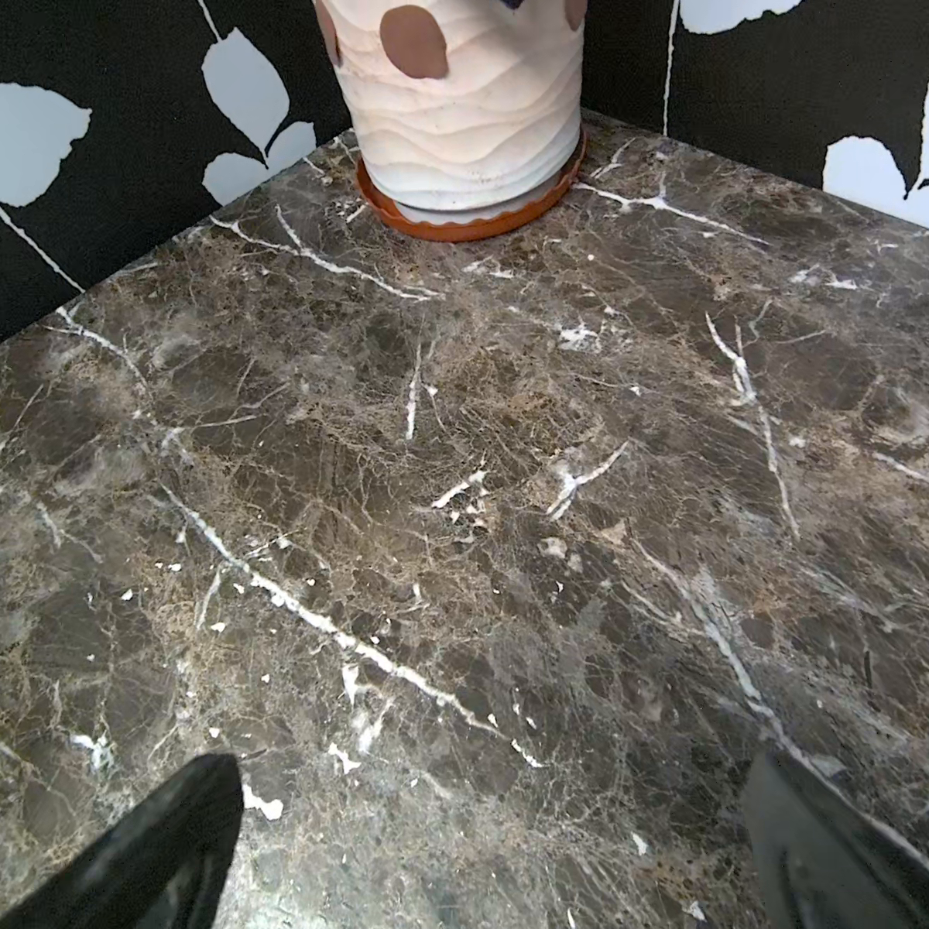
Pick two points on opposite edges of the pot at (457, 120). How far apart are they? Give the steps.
True span: about 18.4 cm
Opposite edges: (351, 121), (581, 121)
Span in pixels = 581 - 351 = 230 px
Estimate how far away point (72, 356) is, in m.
0.447
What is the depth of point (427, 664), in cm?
27.8
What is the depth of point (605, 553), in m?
0.298
